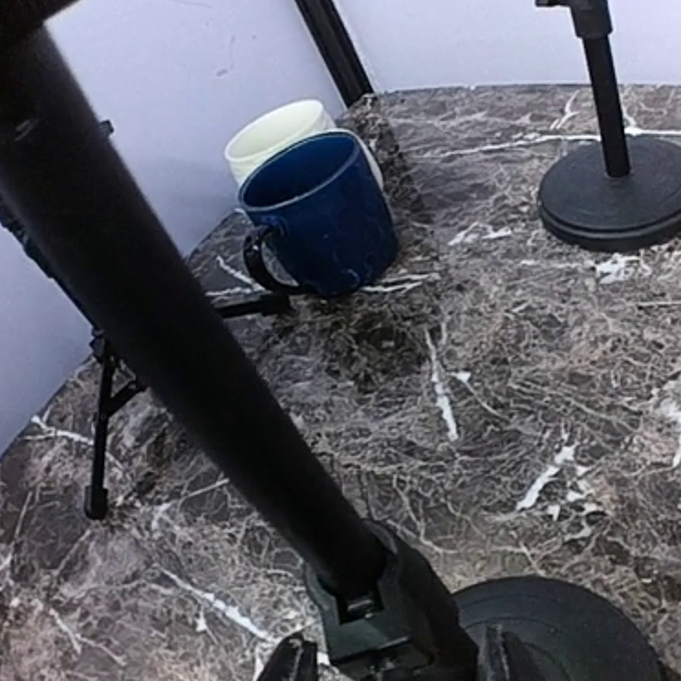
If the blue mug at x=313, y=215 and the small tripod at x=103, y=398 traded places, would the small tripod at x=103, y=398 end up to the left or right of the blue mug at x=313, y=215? right
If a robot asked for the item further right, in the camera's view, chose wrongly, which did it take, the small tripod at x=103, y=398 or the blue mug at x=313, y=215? the small tripod
